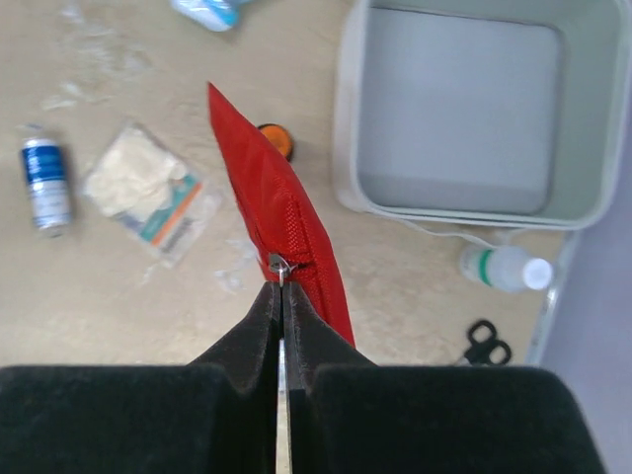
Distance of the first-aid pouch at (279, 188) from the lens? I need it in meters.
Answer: Approx. 0.146 m.
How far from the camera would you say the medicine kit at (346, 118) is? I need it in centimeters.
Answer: Approx. 39.7 cm.
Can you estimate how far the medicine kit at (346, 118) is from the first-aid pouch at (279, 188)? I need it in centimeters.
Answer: Approx. 27.0 cm.
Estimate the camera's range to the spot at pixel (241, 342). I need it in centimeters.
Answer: Approx. 8.9 cm.
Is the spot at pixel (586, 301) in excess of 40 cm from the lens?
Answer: Yes.
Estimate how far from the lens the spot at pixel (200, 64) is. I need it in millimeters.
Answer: Approx. 427 mm.
